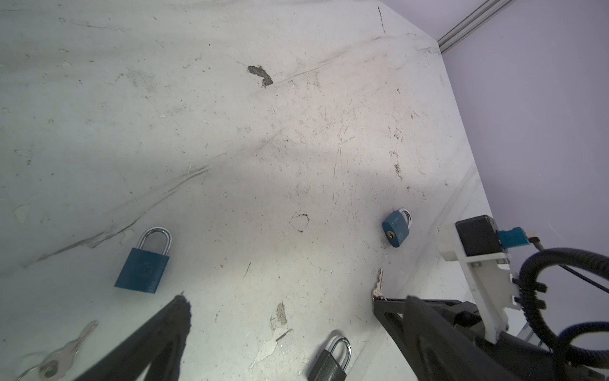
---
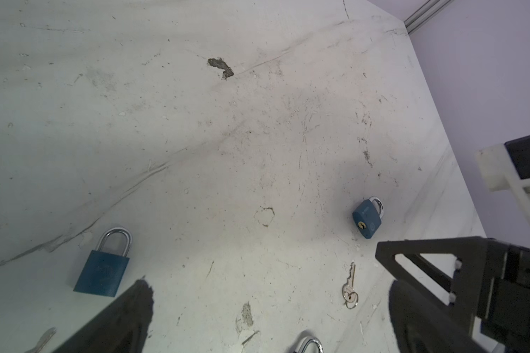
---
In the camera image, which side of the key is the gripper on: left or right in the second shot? Left.
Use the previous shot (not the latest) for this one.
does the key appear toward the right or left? Left.
